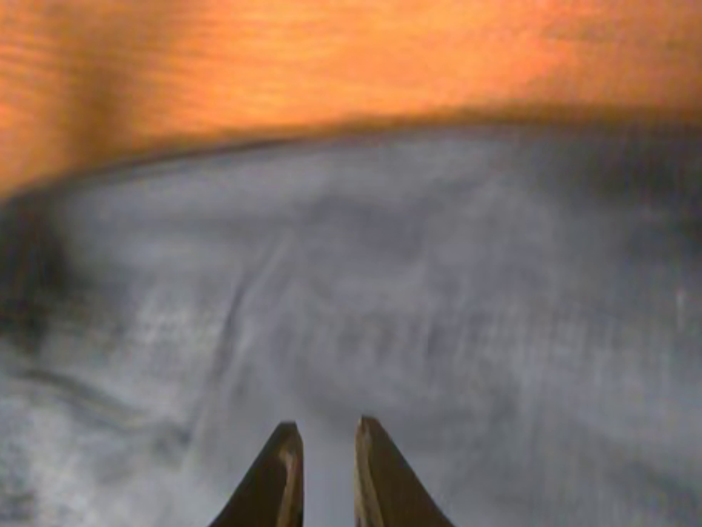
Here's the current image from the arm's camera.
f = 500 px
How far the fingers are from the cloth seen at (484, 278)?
approximately 5in
